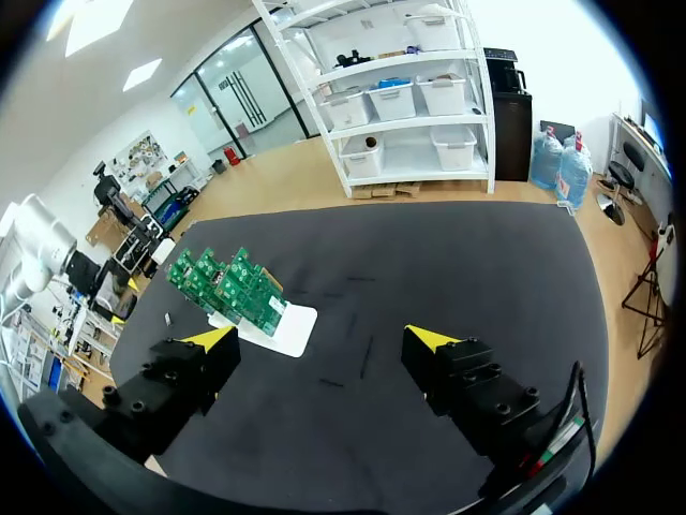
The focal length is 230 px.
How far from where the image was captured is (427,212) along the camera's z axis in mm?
380

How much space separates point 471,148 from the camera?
3.723 feet

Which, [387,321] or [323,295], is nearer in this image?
[387,321]

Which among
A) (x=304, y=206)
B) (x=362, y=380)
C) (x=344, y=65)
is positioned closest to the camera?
(x=362, y=380)

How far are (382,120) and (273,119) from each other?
9.432 ft

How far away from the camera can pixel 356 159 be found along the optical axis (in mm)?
1527

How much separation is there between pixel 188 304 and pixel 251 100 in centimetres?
399.5

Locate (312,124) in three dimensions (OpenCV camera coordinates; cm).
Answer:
(-24.5, -198.0, 320.7)

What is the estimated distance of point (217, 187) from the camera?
146.41 inches

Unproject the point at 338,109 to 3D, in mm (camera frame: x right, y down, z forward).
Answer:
(67, -907, 1269)

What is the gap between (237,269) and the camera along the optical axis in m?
0.242

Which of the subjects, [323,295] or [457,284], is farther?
[323,295]

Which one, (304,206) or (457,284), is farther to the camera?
(304,206)

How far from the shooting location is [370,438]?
0.601 ft

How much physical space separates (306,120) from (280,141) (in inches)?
28.88

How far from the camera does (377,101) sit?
113.2cm

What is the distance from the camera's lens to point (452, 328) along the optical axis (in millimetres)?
236

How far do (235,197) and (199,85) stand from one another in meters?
2.983

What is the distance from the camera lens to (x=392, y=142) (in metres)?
1.778

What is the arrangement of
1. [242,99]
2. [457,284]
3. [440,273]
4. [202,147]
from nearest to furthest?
[457,284]
[440,273]
[242,99]
[202,147]

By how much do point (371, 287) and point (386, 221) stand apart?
0.139 meters

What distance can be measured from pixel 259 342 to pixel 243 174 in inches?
147.15

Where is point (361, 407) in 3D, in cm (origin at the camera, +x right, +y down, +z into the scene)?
(3.9, 18.3, 21.4)
